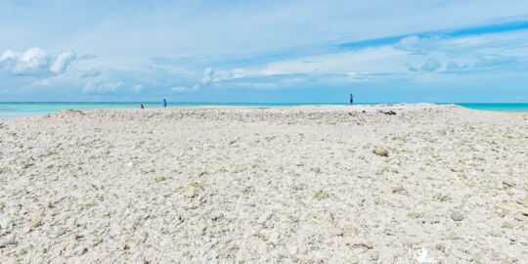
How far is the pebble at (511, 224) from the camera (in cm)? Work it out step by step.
Endpoints: (502, 224), (522, 224)
True span: about 30.3 cm
Span in the image = 522 - 502 = 20 px
Focal length: about 360 px
Depth = focal length * true span / span in the image = 360 * 30.3 / 20 = 545.4 cm
